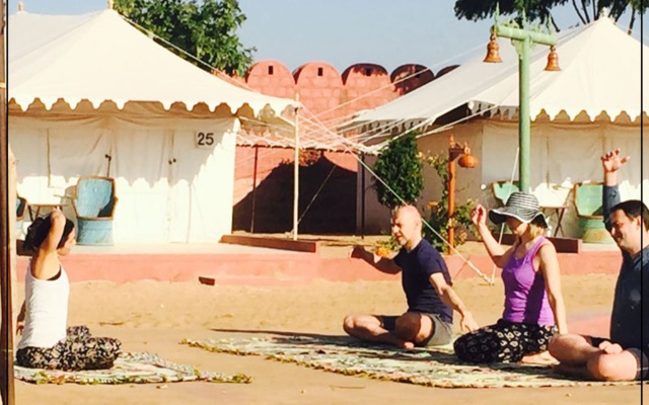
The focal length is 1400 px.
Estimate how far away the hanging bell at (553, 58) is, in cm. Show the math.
Endpoints: (551, 45), (556, 71)
Physical span ≈ 30.7 cm
Span in pixels = √((556 - 551)² + (71 - 45)²) = 26 px
Depth = focal length · physical span / span in pixels = 1400 · 30.7 / 26 = 1653.1 cm
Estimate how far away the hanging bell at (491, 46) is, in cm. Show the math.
Endpoints: (493, 32), (485, 62)
Physical span ≈ 33.4 cm
Span in pixels = √((493 - 485)² + (62 - 32)²) = 31 px
Depth = focal length · physical span / span in pixels = 1400 · 33.4 / 31 = 1508.4 cm
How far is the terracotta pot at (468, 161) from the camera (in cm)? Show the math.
Endpoints: (457, 161), (477, 161)
Physical span ≈ 27.7 cm
Span in pixels = 477 - 457 = 20 px
Depth = focal length · physical span / span in pixels = 1400 · 27.7 / 20 = 1939.0 cm
